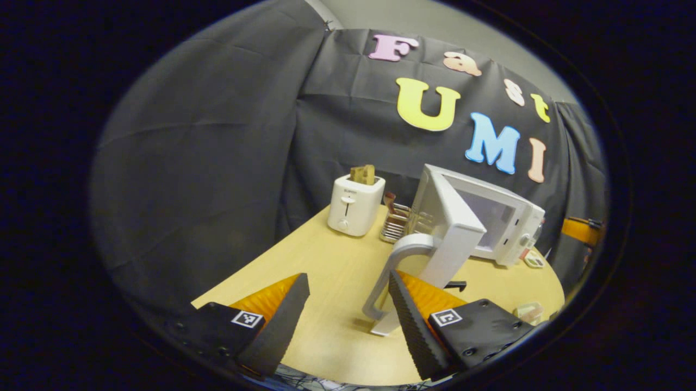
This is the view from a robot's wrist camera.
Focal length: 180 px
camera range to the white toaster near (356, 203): 49.8 cm
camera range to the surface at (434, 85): 66.3 cm
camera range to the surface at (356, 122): 79.7 cm
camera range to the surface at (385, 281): 17.1 cm
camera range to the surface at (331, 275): 35.5 cm
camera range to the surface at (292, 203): 99.3 cm
